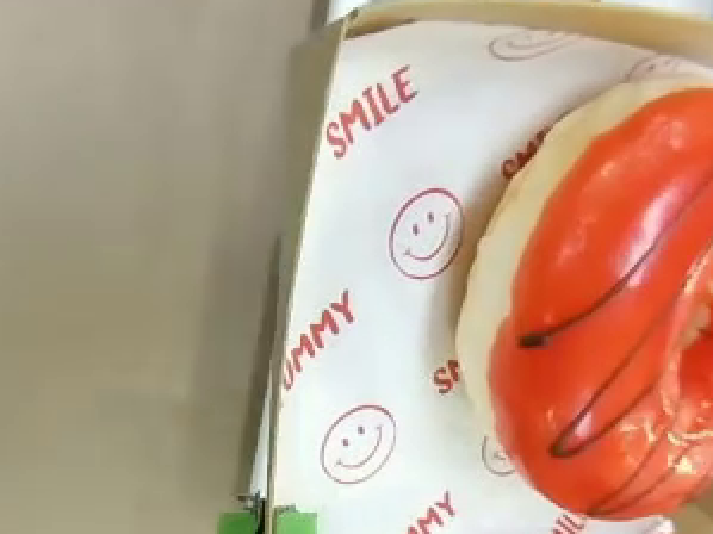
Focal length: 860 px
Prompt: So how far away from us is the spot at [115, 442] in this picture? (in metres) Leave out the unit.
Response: 0.415

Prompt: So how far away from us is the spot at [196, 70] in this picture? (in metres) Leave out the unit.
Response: 0.424

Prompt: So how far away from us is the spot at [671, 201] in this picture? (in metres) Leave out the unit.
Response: 0.177

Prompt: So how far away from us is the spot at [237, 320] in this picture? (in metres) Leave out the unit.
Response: 0.444

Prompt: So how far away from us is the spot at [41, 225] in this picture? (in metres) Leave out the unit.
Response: 0.390

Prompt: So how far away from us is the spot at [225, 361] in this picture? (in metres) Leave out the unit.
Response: 0.442

